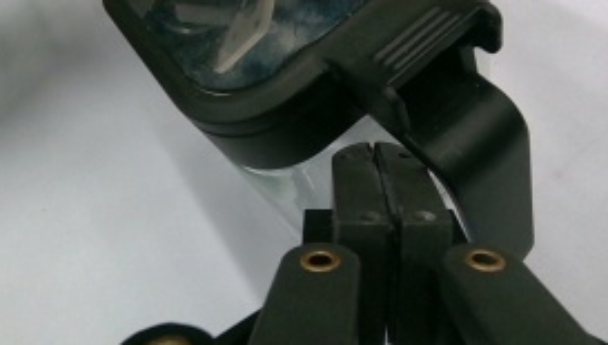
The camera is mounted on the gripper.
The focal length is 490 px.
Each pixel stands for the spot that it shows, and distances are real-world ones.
the spot at pixel (x=181, y=312)–the spot at pixel (x=471, y=290) distance: 5.1 inches.
the spot at pixel (x=526, y=181) / the spot at pixel (x=551, y=283) distance: 2.9 inches.
the spot at pixel (x=199, y=217) or the spot at pixel (x=471, y=290) nearer camera: The spot at pixel (x=471, y=290).
the spot at pixel (x=21, y=107) / the spot at pixel (x=435, y=67) distance: 9.3 inches.
distance from camera to the spot at pixel (x=526, y=181): 3.0 inches.
the spot at pixel (x=181, y=312) depth: 6.7 inches.
